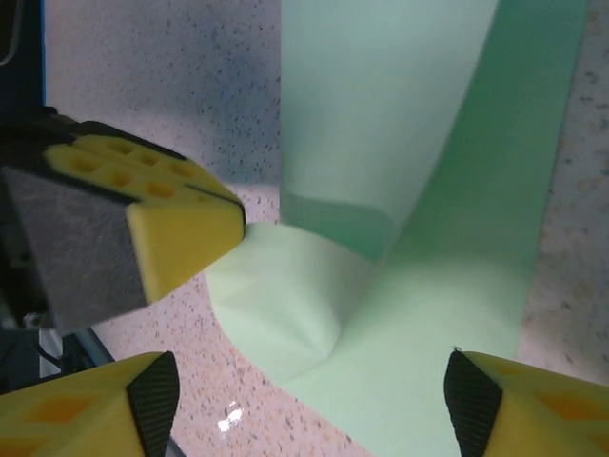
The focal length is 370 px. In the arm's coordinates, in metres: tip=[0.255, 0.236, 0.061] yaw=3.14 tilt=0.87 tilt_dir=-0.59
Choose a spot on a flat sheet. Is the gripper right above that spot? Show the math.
Flat sheet: pixel (447, 286)
Spot straight below the gripper: (417, 327)
Error right in the image ≈ 0.011 m
Error up in the image ≈ 0.016 m
Image right, in the arm's axes = (cos(yaw), sin(yaw)) = (cos(3.14), sin(3.14)) = (-1.000, 0.002)
Image up, in the arm's axes = (-sin(yaw), cos(yaw)) = (-0.002, -1.000)
Move = error right · image right + error up · image up = 0.011 · (-1.000, 0.002) + 0.016 · (-0.002, -1.000) = (-0.011, -0.016) m
Target = tip + move = (0.255, 0.236) + (-0.011, -0.016) = (0.244, 0.220) m
Length of the move = √((-0.011)² + (-0.016)²) = 0.019 m
Lined up (within 0.02 m)? 0.019 < 0.02, so yes
